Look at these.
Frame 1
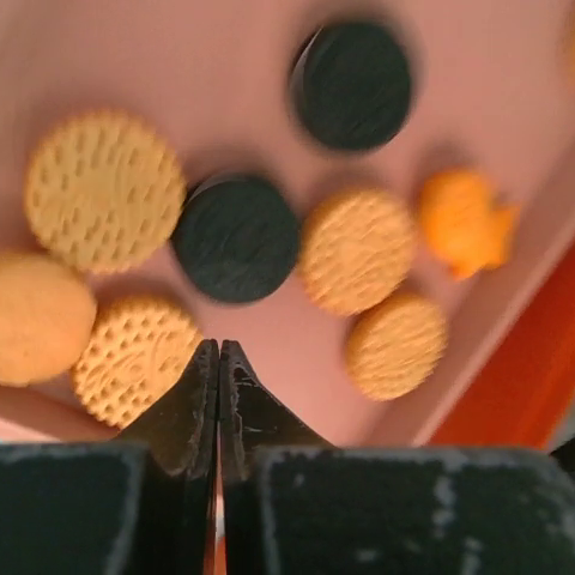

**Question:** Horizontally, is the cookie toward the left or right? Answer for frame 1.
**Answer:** left

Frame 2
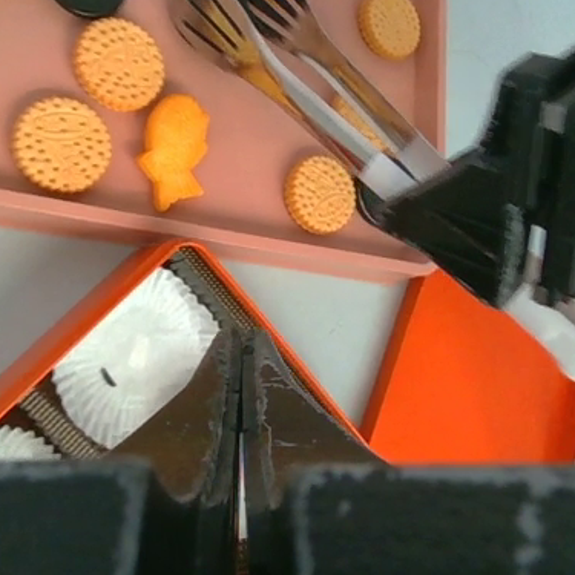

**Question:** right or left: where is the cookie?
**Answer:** left

